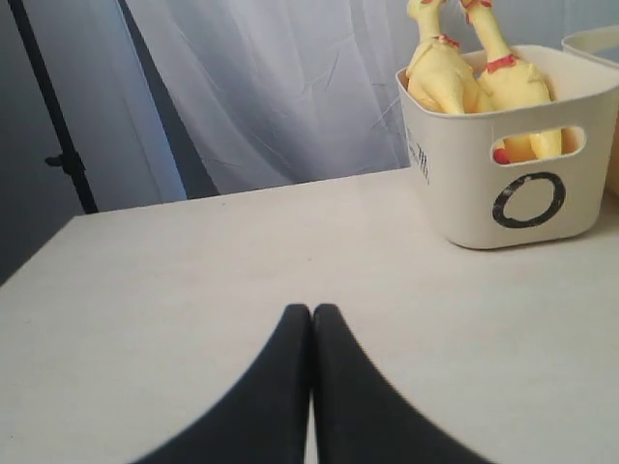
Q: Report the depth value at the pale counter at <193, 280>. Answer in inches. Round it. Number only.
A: 20
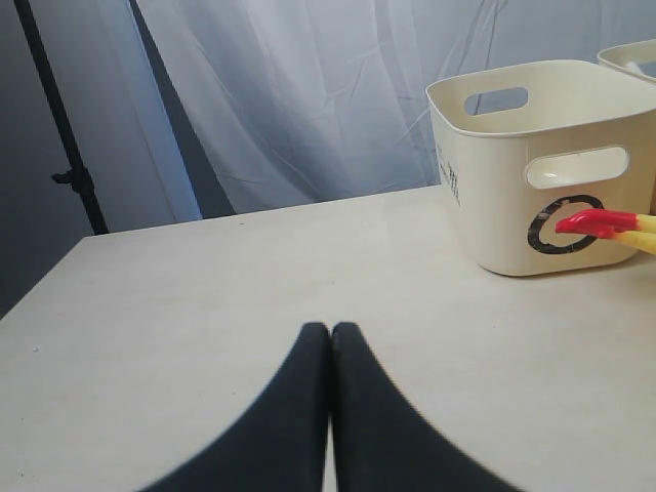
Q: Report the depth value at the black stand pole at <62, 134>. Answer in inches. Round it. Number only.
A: 31
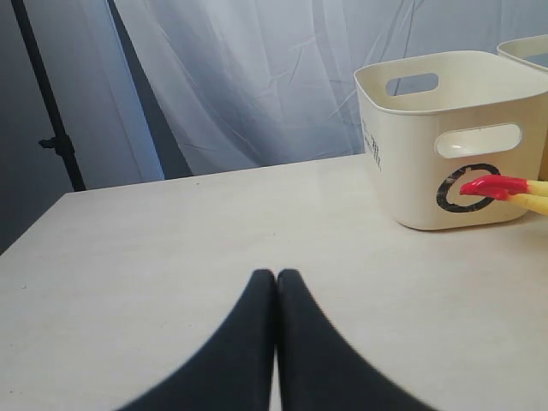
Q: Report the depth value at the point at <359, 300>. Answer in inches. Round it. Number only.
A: 16
